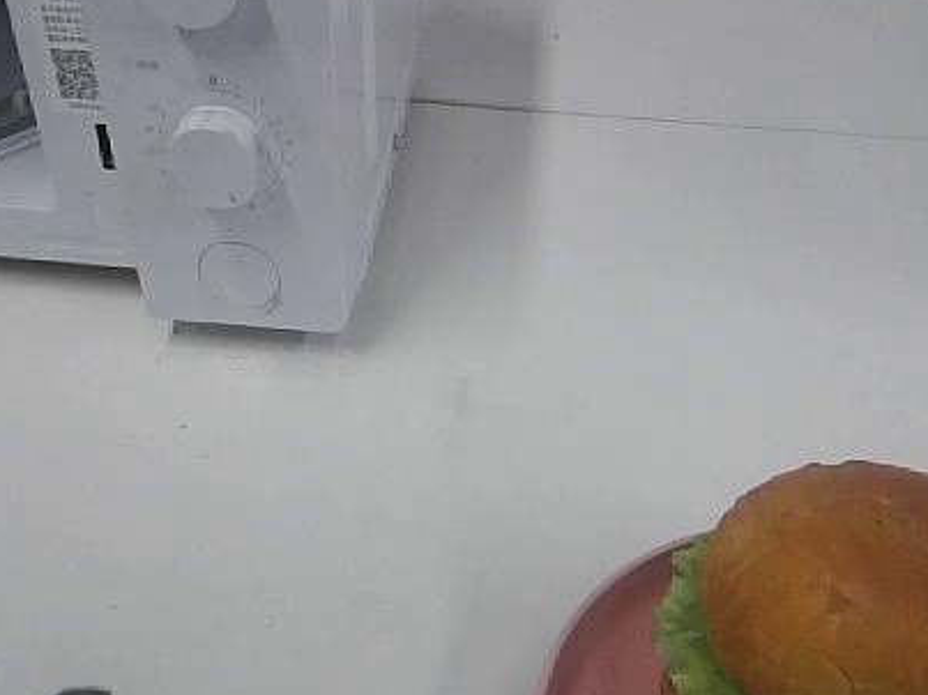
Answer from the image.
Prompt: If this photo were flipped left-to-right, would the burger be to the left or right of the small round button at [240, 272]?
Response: left

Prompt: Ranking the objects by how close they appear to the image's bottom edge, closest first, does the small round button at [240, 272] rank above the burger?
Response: no

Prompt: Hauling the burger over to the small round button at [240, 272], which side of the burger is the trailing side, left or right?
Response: right

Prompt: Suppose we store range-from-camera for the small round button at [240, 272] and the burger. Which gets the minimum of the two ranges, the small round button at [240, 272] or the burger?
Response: the burger

